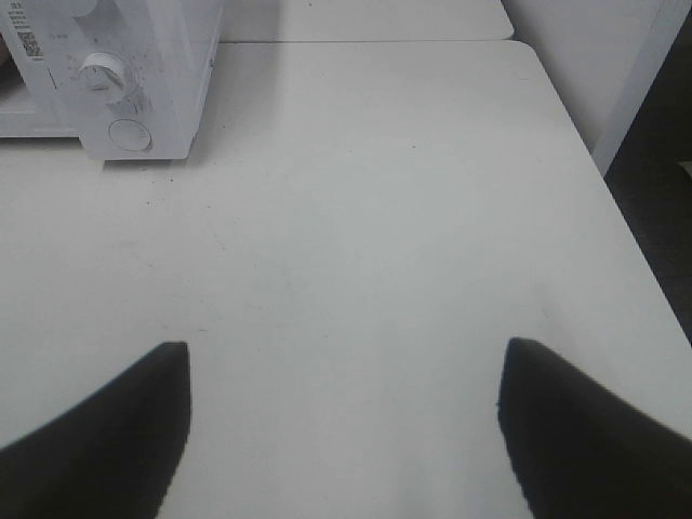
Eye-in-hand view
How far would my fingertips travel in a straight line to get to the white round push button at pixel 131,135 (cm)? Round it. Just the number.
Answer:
44
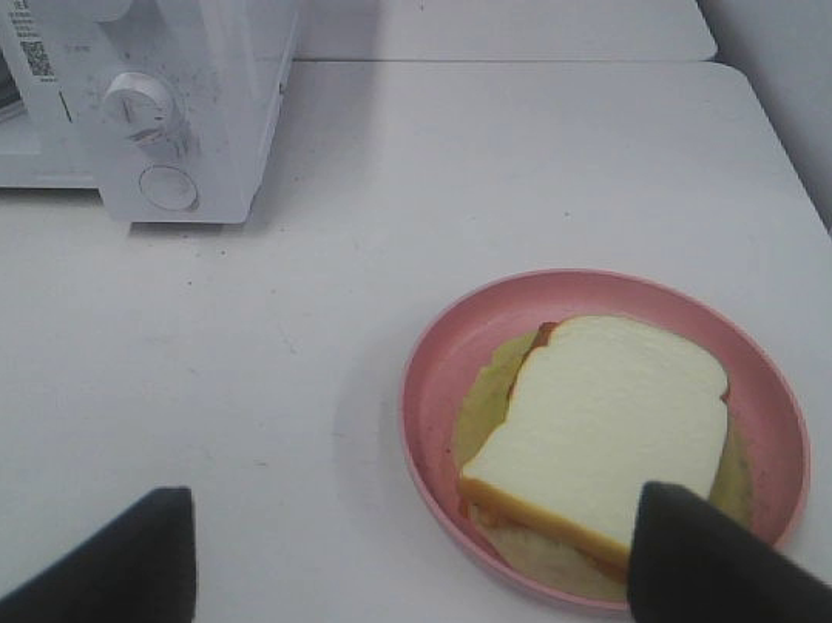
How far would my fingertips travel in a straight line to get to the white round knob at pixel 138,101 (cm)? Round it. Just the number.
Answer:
39
